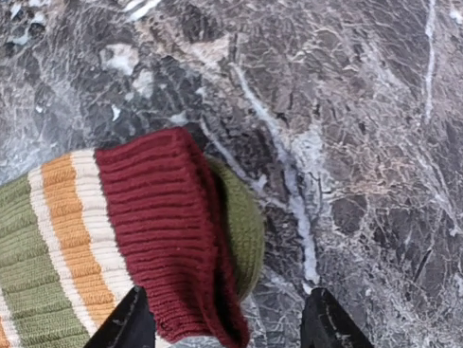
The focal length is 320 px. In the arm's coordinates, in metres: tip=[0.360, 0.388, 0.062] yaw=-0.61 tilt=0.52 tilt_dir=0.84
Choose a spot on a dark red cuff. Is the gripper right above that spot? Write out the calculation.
Dark red cuff: pixel (162, 236)
Spot straight below the gripper: (225, 293)
Error right in the picture ≈ -0.019 m
Error up in the picture ≈ 0.016 m
Picture right, in the arm's axes = (cos(yaw), sin(yaw)) = (cos(-0.61), sin(-0.61)) = (0.820, -0.573)
Picture up, in the arm's axes = (-sin(yaw), cos(yaw)) = (0.573, 0.820)
Move = error right · picture right + error up · picture up = -0.019 · (0.820, -0.573) + 0.016 · (0.573, 0.820) = (-0.006, 0.024) m
Goal = tip + move = (0.360, 0.388) + (-0.006, 0.024) = (0.354, 0.412) m
Length of the move = √((-0.006)² + 0.024²) = 0.025 m
Lined up (within 0.02 m)? 0.025 ≥ 0.02, so no
